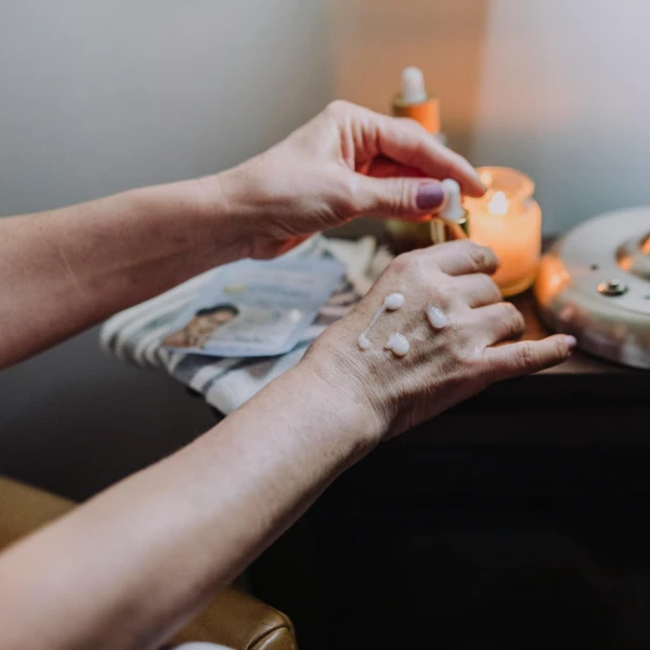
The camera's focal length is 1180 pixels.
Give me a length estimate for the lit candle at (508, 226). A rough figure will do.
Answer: 93 millimeters
